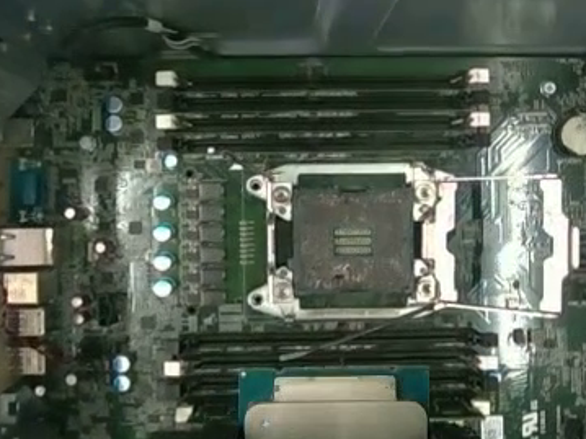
### how far away is the dark square socket at (x=350, y=239) from the camera in this shot
A: 189 millimeters
B: 113 millimeters
C: 317 millimeters
C

### Compute the depth difference, pixel (x=377, y=74) minus pixel (x=310, y=384).
A: 163 millimeters
B: 229 millimeters
A

### In this image, is pixel (x=505, y=309) over 400 millimeters away from the camera?
A: No
B: Yes
A

### Does pixel (x=252, y=412) lie farther from the camera than pixel (x=178, y=426)?
A: Yes
B: No
B

### Along the viewing direction, how far away is pixel (x=106, y=229)?
A: 740 millimeters
B: 208 millimeters
C: 318 millimeters
D: 485 millimeters
C

